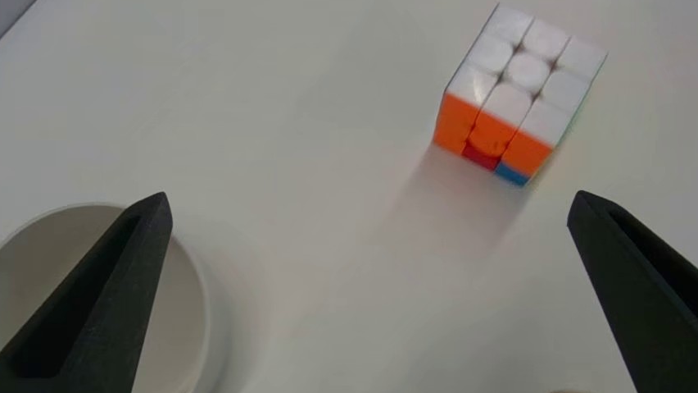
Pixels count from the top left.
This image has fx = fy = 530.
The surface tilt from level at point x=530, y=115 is 1 degree.
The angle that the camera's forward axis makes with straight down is 19 degrees.
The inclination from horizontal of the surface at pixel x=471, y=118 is 88 degrees.
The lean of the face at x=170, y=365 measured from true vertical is 88 degrees.
